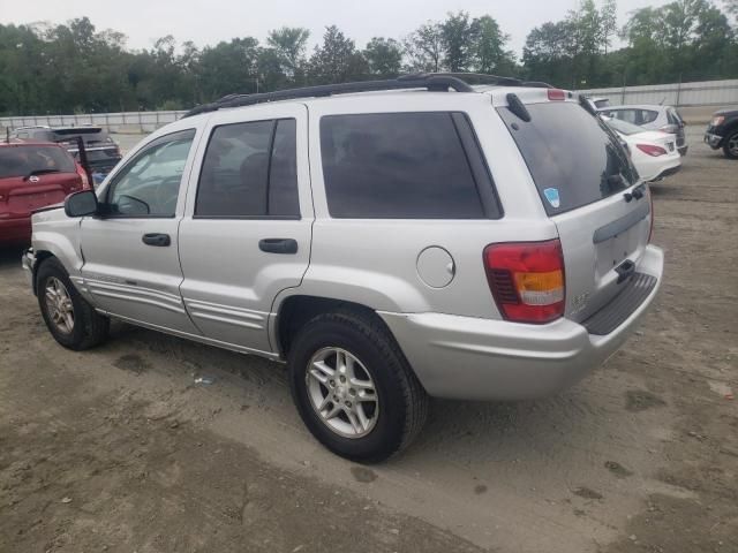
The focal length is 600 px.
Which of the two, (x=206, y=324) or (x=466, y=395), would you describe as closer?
(x=466, y=395)

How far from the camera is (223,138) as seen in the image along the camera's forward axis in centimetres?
363

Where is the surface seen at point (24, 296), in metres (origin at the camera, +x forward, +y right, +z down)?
(6.58, -3.77, 0.22)

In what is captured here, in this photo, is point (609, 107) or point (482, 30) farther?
point (482, 30)

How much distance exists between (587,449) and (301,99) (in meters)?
2.52

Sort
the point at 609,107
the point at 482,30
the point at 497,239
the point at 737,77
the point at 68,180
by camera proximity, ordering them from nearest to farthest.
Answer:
the point at 497,239, the point at 68,180, the point at 609,107, the point at 737,77, the point at 482,30

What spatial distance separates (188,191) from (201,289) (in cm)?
62

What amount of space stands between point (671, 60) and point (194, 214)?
70.0 meters

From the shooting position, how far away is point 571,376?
2.69 meters

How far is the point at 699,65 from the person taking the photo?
58344 millimetres

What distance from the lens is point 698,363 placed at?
419 cm

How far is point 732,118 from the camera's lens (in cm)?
1458

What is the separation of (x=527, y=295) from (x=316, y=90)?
1.69 metres

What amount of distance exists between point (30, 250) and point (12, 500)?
2851mm

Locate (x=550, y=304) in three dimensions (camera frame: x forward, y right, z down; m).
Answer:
(2.59, 0.78, 0.12)

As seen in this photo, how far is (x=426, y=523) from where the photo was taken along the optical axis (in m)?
2.77

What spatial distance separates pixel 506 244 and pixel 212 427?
2173 mm

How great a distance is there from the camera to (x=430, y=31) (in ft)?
181

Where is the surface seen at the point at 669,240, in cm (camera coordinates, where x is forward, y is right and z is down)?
(767, 384, -46)

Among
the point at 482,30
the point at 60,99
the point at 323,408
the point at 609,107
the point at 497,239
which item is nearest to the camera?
the point at 497,239

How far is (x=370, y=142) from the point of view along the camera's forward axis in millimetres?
3016

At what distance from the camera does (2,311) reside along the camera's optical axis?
19.9ft

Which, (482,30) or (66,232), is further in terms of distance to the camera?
(482,30)
